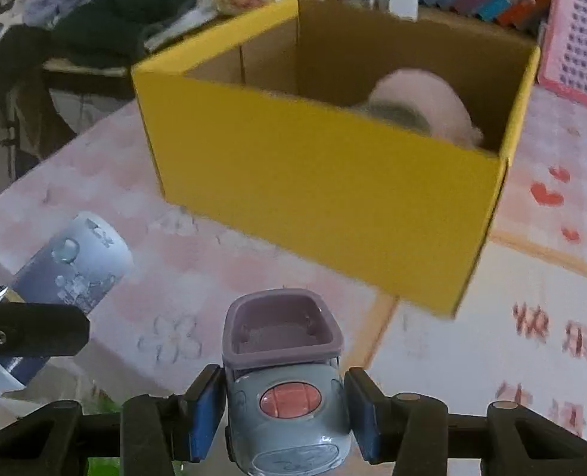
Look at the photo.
true distance the spot at (254, 97) to the spot at (468, 316): 18cm
open yellow box (x, y): (328, 173)
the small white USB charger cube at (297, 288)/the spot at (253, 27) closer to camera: no small white USB charger cube in view
the bottle at (70, 280) observed depth: 15cm
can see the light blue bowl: nope
